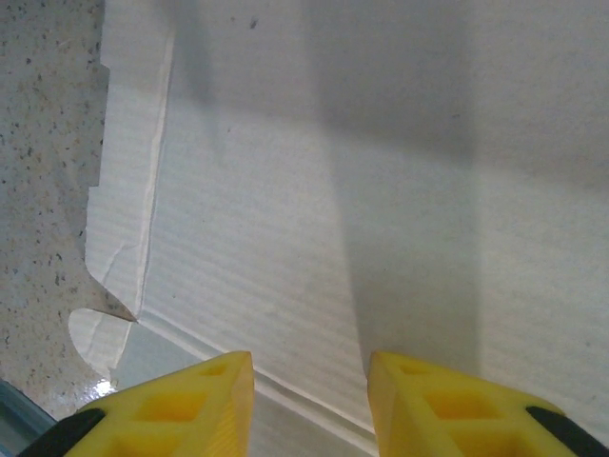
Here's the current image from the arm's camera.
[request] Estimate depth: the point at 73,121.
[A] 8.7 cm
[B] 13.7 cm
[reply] B
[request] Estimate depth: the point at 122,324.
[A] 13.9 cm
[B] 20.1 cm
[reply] A
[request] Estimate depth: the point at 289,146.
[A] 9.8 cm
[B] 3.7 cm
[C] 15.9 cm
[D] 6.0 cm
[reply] A
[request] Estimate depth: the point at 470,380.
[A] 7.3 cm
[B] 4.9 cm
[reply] A
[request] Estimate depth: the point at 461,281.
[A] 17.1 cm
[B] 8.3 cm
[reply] B
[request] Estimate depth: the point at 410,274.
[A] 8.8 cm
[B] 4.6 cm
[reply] A
